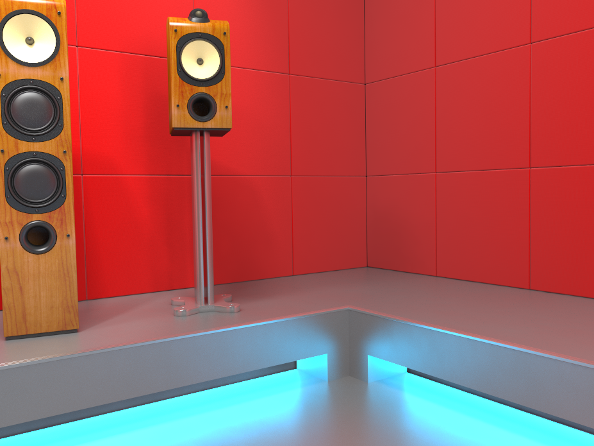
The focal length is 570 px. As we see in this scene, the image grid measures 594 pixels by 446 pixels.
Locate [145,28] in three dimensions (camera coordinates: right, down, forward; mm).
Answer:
(-632, -812, 2392)

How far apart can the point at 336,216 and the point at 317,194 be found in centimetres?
17

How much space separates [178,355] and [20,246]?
0.56 metres

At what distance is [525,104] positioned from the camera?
2307 mm

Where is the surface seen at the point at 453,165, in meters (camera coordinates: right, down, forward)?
(0.73, -0.26, 2.62)

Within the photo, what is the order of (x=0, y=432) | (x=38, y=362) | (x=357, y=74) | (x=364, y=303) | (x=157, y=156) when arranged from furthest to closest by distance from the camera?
(x=357, y=74), (x=157, y=156), (x=364, y=303), (x=0, y=432), (x=38, y=362)

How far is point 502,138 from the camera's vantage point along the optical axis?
241 centimetres

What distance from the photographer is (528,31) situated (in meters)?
2.28

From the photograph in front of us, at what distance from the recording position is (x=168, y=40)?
6.62 ft

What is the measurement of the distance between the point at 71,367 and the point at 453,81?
2.00 m

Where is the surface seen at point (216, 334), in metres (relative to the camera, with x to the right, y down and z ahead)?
(-0.25, 0.34, 1.74)

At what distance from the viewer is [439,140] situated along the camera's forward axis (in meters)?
2.68

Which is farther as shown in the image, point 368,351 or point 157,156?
point 157,156

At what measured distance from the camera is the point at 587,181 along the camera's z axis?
211 cm

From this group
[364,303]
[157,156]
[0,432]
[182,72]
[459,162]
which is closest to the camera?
[0,432]

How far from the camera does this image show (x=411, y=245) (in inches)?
113

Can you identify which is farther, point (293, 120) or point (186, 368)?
point (293, 120)

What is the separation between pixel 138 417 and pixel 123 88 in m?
1.32

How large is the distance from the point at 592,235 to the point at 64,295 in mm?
1852

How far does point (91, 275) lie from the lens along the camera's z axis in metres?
2.30

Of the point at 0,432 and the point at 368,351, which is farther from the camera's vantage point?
the point at 368,351

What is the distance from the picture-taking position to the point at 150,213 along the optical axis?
2.43 m

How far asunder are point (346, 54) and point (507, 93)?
955mm
